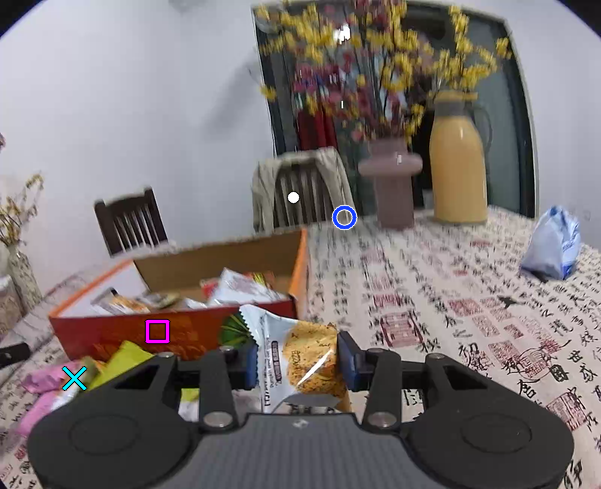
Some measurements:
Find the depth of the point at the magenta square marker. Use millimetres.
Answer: about 224 mm
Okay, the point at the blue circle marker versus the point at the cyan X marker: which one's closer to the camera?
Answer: the point at the cyan X marker
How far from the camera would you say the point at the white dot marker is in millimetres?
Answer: about 1457 mm
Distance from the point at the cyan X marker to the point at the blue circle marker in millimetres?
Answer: about 1360 mm
